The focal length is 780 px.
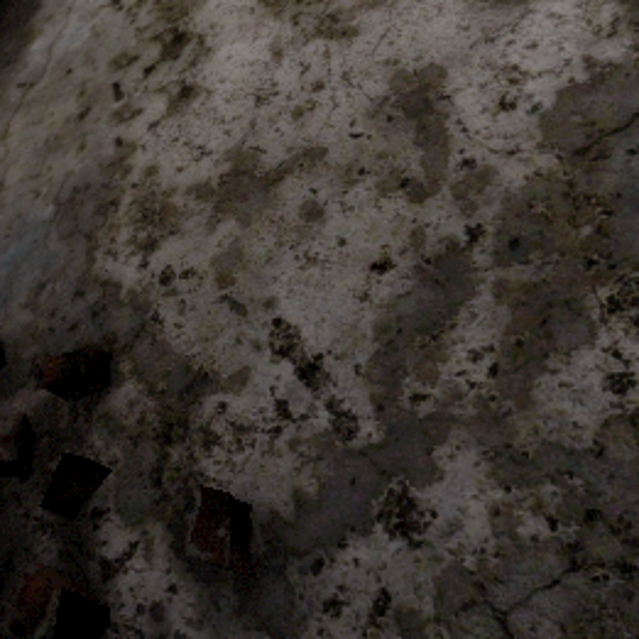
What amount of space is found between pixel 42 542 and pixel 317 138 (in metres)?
1.13

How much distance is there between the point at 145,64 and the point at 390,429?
1.63 m

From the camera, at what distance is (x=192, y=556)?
59.5 inches

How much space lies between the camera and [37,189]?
97.5 inches

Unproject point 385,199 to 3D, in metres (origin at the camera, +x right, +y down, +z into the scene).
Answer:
(0.14, -0.26, 1.70)

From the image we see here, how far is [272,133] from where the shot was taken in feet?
6.57

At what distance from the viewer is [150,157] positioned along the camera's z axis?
2236 millimetres

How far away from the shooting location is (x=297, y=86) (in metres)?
2.05

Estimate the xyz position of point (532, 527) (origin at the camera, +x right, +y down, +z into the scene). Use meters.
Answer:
(0.33, 0.32, 1.22)

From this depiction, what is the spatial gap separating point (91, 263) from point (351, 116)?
818mm

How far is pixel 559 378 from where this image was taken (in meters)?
1.31

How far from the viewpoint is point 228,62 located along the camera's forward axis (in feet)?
7.42

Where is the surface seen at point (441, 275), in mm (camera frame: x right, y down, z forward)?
(236, -86, 1531)

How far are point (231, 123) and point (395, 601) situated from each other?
4.42 feet

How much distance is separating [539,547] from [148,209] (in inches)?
54.5

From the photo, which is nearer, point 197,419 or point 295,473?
point 295,473

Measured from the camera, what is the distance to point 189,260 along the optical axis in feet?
6.34

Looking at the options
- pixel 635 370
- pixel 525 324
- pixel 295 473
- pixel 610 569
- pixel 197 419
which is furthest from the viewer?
pixel 197 419

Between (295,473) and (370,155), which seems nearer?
(295,473)

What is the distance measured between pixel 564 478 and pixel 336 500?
0.40m

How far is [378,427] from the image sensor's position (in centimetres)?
144

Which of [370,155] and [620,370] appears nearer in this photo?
[620,370]

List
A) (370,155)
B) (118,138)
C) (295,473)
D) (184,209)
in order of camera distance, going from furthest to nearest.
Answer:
(118,138), (184,209), (370,155), (295,473)
